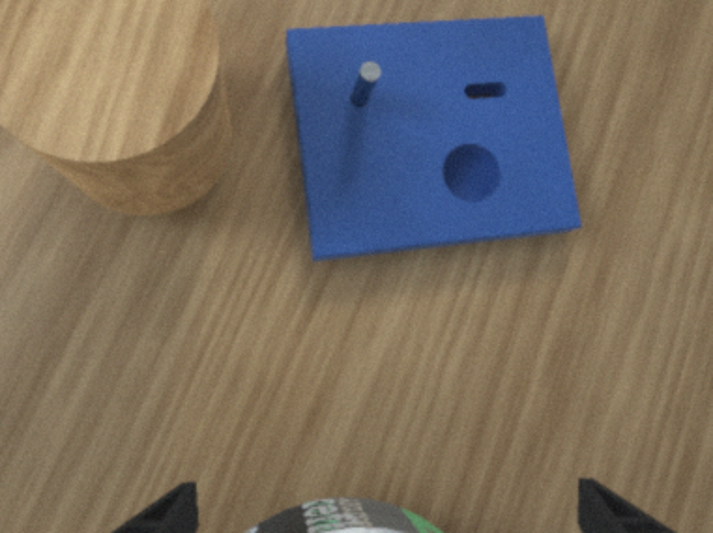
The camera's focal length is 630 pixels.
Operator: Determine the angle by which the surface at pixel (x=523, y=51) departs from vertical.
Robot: 90 deg
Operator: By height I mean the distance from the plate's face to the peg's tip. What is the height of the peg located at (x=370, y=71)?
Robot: 0.02 m
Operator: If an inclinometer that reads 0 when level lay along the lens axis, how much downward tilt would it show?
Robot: 80 deg
